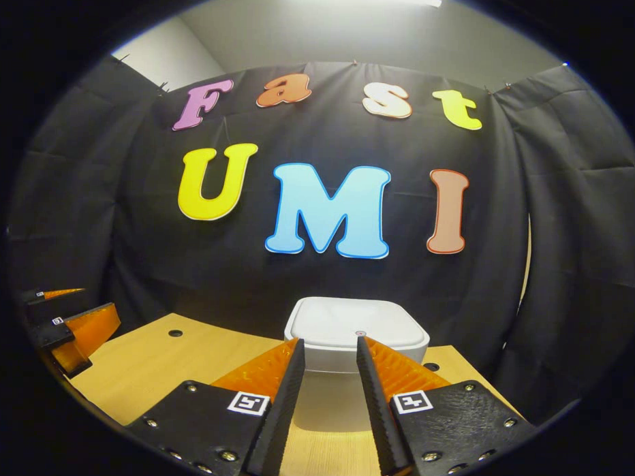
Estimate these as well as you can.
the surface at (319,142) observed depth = 61 centimeters.
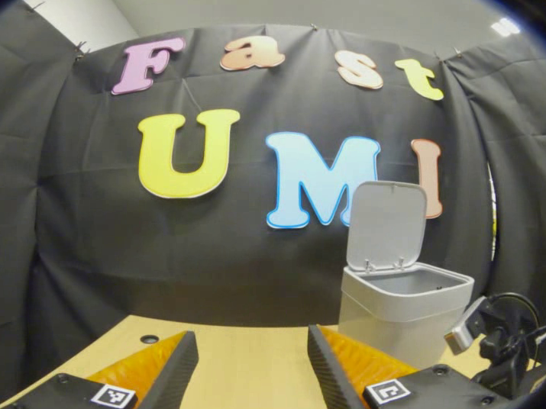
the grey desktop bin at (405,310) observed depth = 30 centimeters.
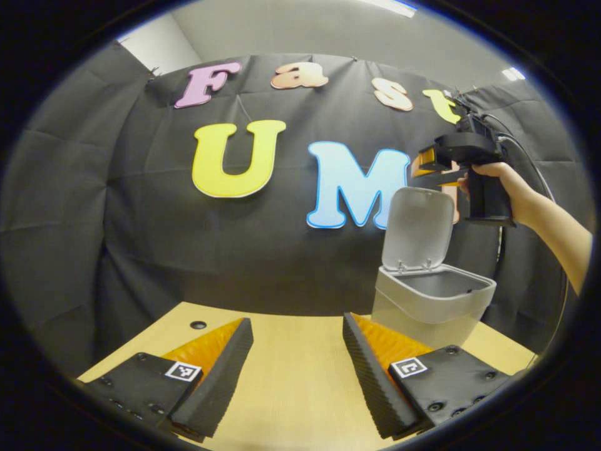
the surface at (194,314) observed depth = 61 centimeters.
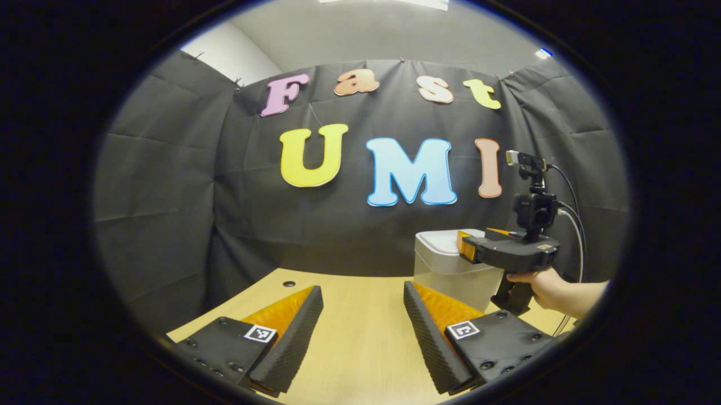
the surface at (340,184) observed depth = 80 centimeters.
